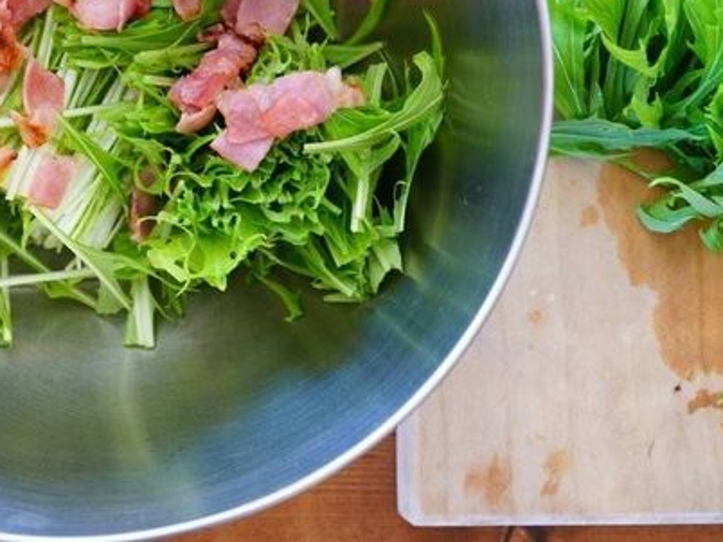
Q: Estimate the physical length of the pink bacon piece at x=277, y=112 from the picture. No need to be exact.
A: Roughly 4 cm.
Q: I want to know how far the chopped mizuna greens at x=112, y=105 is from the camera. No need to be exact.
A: Roughly 53 cm.
